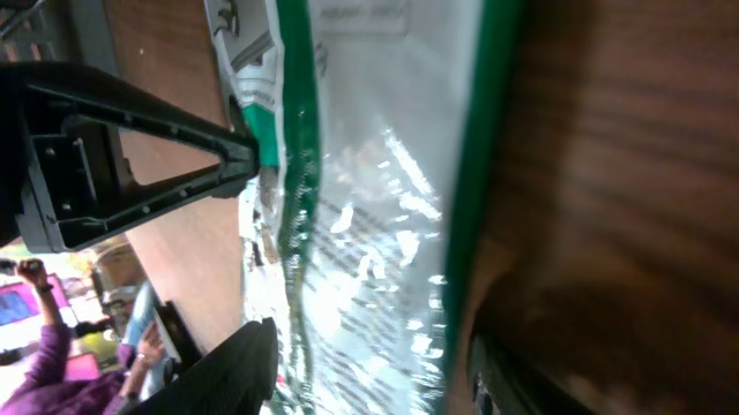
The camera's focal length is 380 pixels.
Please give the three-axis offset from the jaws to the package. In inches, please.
Right 0.1 inches, then up 2.4 inches, then forward 0.8 inches.
